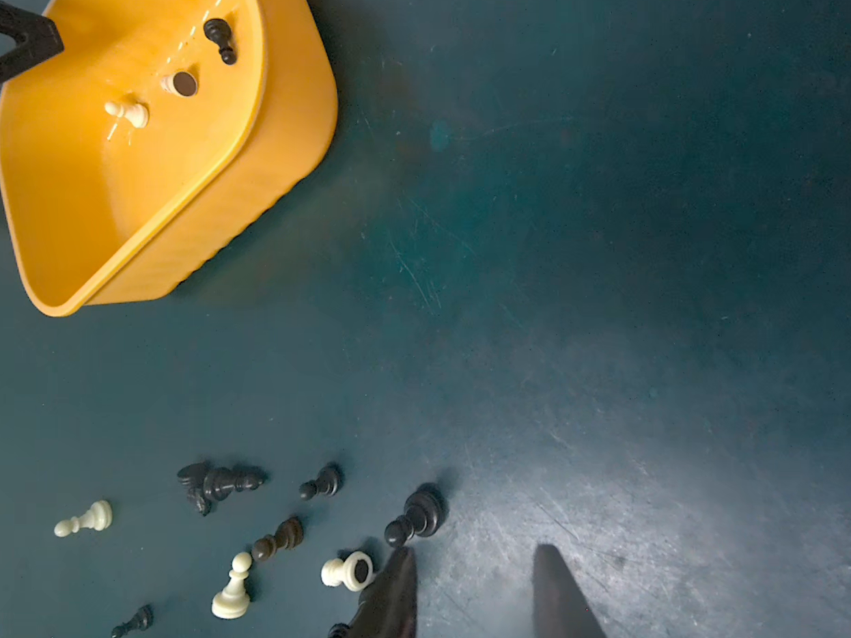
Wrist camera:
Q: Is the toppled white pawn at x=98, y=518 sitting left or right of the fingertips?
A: Left.
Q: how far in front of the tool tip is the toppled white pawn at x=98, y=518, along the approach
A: Approximately 19.9cm.
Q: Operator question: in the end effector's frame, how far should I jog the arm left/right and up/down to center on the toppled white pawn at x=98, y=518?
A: Left: 29.4cm; down: 21.5cm.
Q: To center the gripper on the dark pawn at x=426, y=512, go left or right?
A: Left.
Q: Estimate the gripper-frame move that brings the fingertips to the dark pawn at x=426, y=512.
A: Left: 1.8cm; down: 10.2cm; forward: 10.6cm.
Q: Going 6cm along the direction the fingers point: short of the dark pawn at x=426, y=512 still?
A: Yes.
